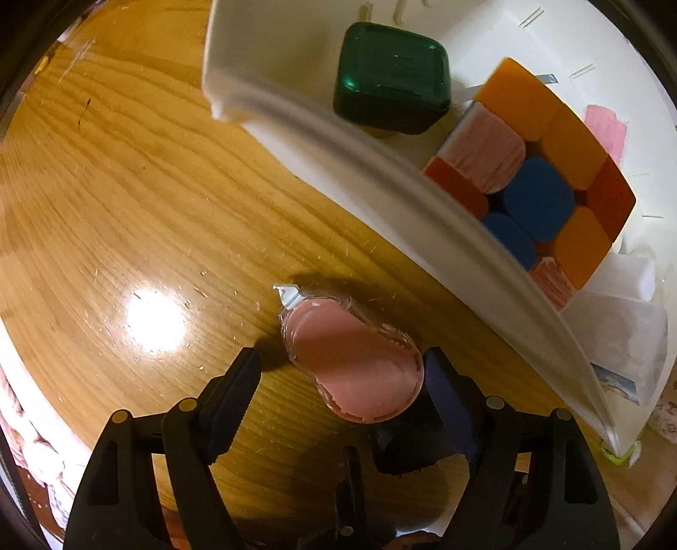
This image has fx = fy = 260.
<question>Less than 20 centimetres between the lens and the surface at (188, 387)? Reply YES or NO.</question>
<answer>YES.</answer>
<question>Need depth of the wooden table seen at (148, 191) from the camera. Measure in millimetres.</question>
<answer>93</answer>
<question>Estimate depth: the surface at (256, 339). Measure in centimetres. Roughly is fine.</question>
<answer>11</answer>
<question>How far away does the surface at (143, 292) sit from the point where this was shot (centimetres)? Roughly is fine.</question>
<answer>10</answer>
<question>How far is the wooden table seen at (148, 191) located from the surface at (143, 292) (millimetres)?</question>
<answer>49</answer>
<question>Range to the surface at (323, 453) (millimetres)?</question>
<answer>124</answer>
